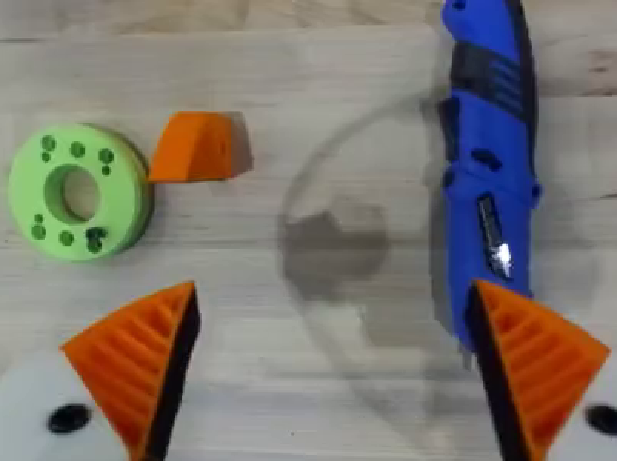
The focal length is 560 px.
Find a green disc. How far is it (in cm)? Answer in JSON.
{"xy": [65, 148], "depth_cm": 35.2}
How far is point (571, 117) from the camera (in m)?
0.34
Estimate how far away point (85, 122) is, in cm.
36.9
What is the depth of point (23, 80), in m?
0.37
